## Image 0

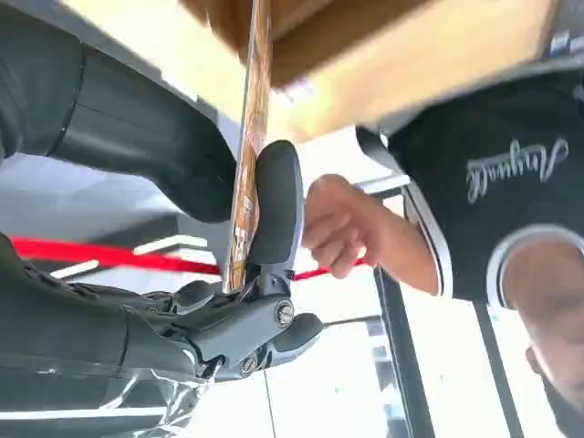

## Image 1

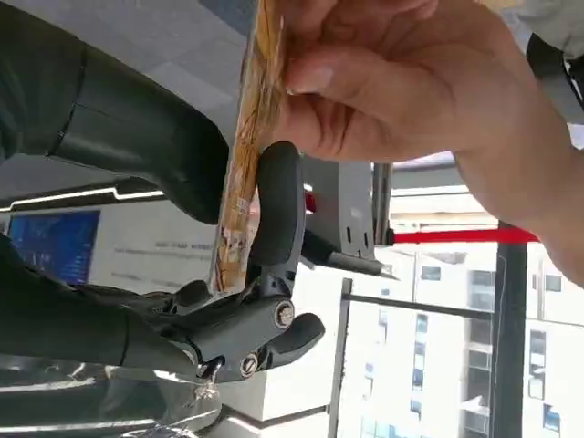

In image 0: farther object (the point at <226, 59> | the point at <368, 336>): The point at <368, 336>
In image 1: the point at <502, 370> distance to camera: 276.0 centimetres
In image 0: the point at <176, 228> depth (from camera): 335.3 centimetres
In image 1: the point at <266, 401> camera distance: 289.2 centimetres
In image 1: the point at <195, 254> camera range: 372.7 centimetres
